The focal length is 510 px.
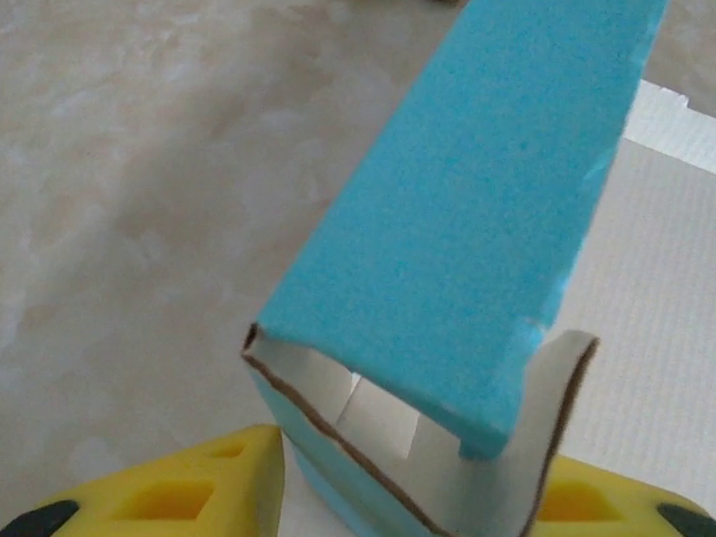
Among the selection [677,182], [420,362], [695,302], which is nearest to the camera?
[420,362]

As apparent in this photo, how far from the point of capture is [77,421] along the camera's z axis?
168mm

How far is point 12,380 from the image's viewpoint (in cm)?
17.3

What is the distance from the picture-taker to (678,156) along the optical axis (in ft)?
0.751

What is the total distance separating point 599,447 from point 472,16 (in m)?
0.152

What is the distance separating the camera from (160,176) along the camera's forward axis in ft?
0.703

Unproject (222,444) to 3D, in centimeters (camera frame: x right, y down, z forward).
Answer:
(-2.2, 2.8, 8.2)

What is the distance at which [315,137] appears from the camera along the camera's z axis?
227 mm

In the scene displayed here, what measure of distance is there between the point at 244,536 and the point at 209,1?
272mm

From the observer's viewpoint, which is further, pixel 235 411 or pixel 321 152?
pixel 321 152

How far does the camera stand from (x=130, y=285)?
19.1cm

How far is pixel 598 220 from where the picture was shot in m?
0.213

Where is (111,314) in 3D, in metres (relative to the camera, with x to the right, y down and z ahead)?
(-0.090, 0.017, 0.186)

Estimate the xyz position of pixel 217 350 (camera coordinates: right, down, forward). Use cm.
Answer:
(-4.9, 2.9, 18.1)

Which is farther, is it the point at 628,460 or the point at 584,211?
the point at 628,460

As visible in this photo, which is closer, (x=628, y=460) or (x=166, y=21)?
(x=628, y=460)

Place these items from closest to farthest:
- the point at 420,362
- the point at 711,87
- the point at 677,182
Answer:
the point at 420,362, the point at 677,182, the point at 711,87

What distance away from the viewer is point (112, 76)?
0.239 metres

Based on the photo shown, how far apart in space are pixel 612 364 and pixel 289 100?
176 mm

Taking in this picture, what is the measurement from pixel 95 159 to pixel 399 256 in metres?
0.203

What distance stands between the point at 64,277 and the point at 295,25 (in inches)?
6.51

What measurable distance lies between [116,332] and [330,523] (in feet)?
0.325

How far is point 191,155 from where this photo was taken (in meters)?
0.220
